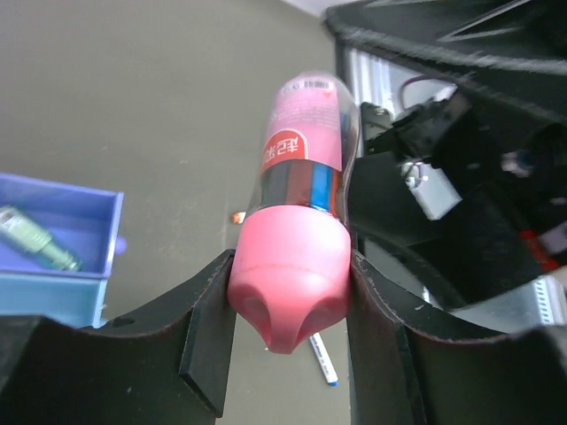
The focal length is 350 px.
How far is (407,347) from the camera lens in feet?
0.205

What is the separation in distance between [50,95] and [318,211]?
38.1 centimetres

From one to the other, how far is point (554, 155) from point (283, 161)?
11.5 cm

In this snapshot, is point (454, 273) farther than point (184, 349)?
Yes

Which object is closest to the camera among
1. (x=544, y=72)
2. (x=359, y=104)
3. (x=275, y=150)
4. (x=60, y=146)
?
(x=544, y=72)

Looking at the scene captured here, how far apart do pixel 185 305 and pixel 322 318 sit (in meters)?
0.046

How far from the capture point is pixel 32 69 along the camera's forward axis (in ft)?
1.189

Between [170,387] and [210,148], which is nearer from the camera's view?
[170,387]

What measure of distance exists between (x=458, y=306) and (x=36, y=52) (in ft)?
1.523

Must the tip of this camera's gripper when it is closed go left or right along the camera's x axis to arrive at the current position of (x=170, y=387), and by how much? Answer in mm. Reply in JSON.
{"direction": "left", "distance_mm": 24}

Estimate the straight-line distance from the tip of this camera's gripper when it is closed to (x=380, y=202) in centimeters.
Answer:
7.5

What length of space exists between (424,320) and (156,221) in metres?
0.356

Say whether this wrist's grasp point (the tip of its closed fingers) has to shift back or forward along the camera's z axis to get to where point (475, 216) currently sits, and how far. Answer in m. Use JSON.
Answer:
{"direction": "forward", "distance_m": 0.025}

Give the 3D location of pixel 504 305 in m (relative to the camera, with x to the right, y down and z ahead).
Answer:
(0.412, 0.177, 0.652)

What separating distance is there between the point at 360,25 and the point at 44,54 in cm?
40.7

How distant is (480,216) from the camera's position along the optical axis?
171mm

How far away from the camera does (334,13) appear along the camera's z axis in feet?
0.362

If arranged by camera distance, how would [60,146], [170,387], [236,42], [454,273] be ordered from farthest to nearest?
[236,42], [60,146], [454,273], [170,387]

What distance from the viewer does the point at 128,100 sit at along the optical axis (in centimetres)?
40.6

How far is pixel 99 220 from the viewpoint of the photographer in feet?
1.144

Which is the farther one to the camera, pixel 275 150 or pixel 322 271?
pixel 275 150

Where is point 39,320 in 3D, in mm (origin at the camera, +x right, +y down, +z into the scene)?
(-27, 12, 37)

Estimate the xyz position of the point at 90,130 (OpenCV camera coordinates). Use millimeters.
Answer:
(-216, -90, 376)

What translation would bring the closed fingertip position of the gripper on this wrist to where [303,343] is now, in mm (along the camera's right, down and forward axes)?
(18, 144, 282)

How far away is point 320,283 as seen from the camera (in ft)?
0.345

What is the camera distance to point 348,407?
43.9 centimetres

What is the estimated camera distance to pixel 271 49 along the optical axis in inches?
21.67
